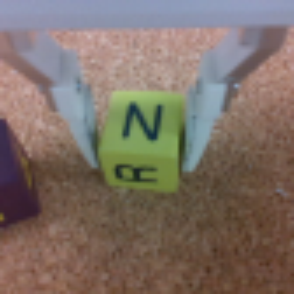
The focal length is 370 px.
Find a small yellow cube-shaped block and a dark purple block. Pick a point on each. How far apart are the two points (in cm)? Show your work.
Small yellow cube-shaped block: at (141, 145), depth: about 15.9 cm
Dark purple block: at (19, 201), depth: about 16.0 cm
Offset across the image: about 5.8 cm
Depth offset = 16.0 - 15.9 = 0.1 cm
Straight-line distance = sqrt(offset across the image^2 + depth offset^2) = sqrt(5.8^2 + 0.1^2) = 5.8 cm
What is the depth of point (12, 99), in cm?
21.9
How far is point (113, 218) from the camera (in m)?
0.174
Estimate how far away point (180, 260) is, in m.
0.161
